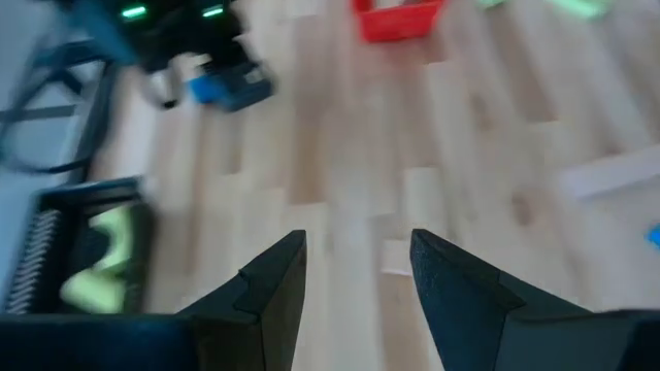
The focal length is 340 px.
From the viewpoint of this shot, is the spot at pixel [32, 262] under 0.1 m away? Return a boolean. -> false
Find the depth of the spot at pixel [237, 21]. -> That's 0.309 m.
Please report the distance between the lens and the spot at pixel [66, 111]. -> Approximately 0.468 m.
Is the distance from the camera to the spot at pixel [326, 243] greater than the distance to the spot at pixel [583, 34]? Return a boolean. -> false
what is distance of the spot at pixel [623, 254] to the camera -> It's 0.304 m away.
